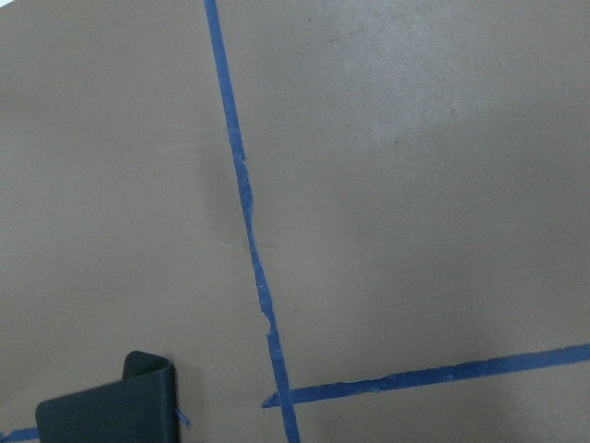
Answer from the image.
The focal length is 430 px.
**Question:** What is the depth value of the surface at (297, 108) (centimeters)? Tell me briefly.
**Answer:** The z-distance from the camera to the surface at (297, 108) is 32.1 centimeters.

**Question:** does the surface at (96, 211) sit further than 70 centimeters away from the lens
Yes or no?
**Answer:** no

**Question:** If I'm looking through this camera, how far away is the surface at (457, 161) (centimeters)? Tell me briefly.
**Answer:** The camera is separated from the surface at (457, 161) by 28.5 centimeters.

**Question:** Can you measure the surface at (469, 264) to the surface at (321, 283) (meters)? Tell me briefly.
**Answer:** distance from the surface at (469, 264) to the surface at (321, 283) is roughly 0.100 meters

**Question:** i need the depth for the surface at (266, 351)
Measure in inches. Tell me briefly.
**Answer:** The depth of the surface at (266, 351) is 12.3 inches.

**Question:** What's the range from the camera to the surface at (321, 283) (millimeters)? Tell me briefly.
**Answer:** From the viewpoint of this photo, the surface at (321, 283) is 305 millimeters away.

